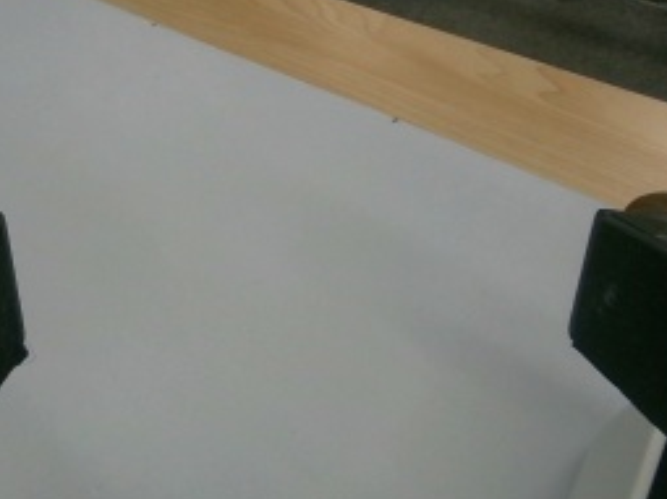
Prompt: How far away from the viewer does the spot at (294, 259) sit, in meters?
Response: 0.295 m.

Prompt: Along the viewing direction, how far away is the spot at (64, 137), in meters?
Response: 0.353 m.

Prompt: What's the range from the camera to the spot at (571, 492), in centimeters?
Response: 23.2 cm.

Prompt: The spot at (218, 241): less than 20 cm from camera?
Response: No.

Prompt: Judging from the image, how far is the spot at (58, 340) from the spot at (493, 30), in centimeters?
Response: 128.9 cm.

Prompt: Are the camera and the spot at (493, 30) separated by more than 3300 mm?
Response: No.

